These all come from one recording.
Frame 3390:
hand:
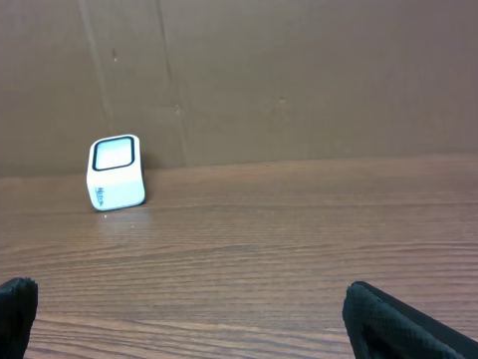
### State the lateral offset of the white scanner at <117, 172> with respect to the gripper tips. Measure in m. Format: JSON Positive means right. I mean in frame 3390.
{"right_m": -0.119}

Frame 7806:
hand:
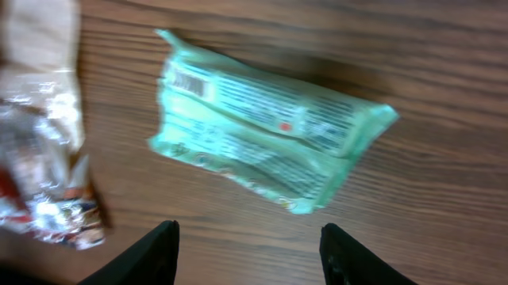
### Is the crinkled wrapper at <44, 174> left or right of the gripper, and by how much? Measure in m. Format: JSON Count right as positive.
{"right_m": -0.171}

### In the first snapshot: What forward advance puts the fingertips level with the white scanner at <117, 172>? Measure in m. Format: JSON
{"value_m": 0.392}

